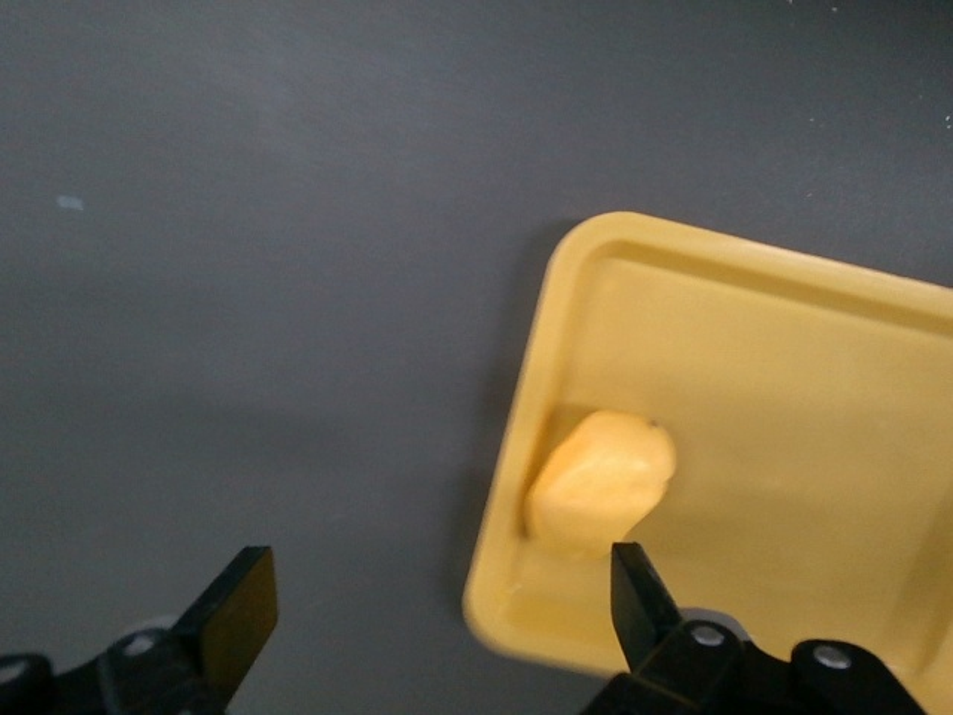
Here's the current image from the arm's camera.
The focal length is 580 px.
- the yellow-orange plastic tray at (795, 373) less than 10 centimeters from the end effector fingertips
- No.
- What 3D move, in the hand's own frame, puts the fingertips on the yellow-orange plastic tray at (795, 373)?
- 19.0 centimeters to the right / 4.2 centimeters up / 16.9 centimeters forward.
